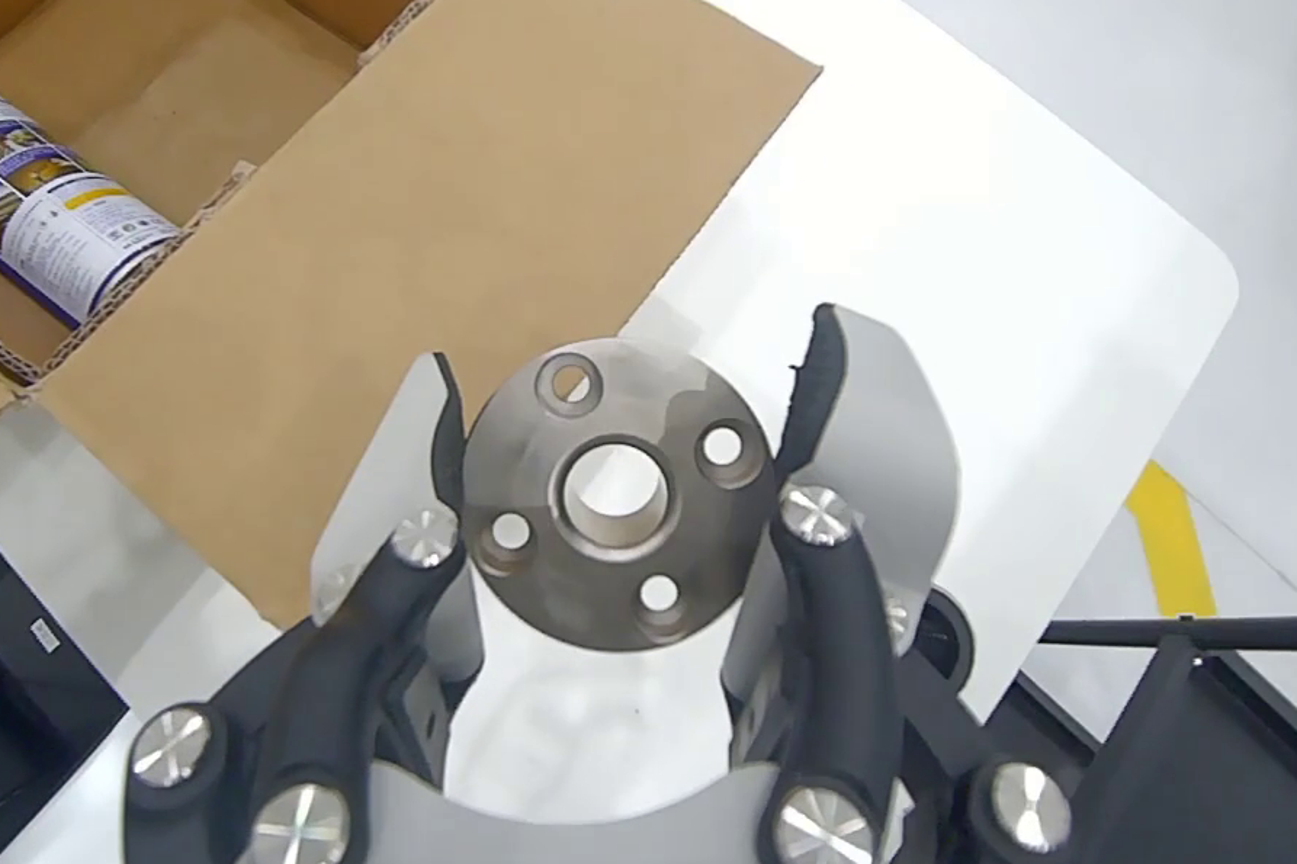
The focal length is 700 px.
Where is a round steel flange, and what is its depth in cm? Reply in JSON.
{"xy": [620, 487], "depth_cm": 34.8}
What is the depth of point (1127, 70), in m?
1.302
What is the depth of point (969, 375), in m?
0.380
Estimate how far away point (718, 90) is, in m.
0.217
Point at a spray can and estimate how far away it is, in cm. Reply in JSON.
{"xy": [66, 231], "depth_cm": 29.6}
